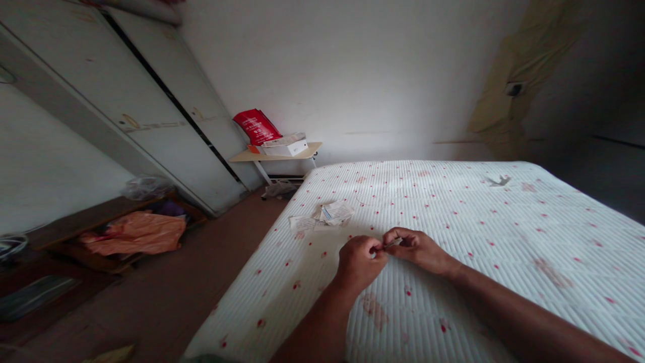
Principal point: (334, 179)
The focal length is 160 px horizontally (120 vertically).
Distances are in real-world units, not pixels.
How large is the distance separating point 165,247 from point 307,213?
55.17 inches

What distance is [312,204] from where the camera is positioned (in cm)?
54.0

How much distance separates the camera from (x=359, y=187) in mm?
583

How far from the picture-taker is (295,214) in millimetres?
507

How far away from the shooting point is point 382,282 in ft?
0.968

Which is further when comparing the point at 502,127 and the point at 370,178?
the point at 502,127

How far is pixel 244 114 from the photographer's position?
1.239 m

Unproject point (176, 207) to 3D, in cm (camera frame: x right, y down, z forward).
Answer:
(-131.8, 31.1, 132.3)

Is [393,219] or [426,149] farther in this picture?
[426,149]

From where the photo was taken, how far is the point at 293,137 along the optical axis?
1334 mm

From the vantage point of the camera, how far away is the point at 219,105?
4.601 feet

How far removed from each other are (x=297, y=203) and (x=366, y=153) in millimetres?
990

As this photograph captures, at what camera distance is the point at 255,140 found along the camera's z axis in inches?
51.92

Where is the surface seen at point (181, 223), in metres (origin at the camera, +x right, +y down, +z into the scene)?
(-1.179, 0.449, 1.217)

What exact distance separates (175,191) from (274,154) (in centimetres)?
85.7

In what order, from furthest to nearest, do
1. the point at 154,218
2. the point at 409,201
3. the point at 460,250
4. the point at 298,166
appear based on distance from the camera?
the point at 298,166 > the point at 154,218 > the point at 409,201 > the point at 460,250

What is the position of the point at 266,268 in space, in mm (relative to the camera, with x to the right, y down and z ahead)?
(-150, 262, 350)

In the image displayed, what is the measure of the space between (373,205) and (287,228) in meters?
0.267

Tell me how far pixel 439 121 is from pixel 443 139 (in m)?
0.165

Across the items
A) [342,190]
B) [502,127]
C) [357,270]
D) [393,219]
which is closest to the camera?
[357,270]

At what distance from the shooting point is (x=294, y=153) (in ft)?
4.086

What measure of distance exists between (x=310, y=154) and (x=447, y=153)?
104.4 cm

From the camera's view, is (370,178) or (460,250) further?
(370,178)
